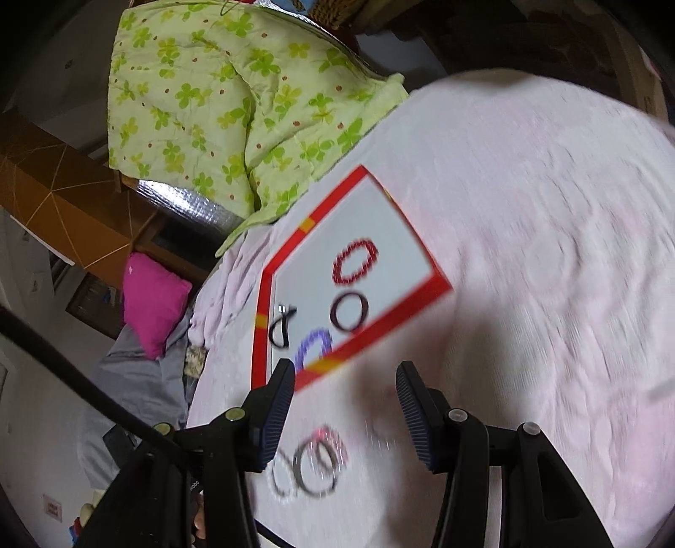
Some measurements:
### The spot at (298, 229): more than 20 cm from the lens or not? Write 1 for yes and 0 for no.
1

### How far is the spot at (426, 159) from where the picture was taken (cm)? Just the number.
29.7

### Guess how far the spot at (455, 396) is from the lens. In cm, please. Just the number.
15.5

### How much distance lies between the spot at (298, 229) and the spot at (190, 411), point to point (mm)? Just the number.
680

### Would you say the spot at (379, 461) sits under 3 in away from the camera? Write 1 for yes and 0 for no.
0

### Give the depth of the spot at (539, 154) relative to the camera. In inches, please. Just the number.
6.5

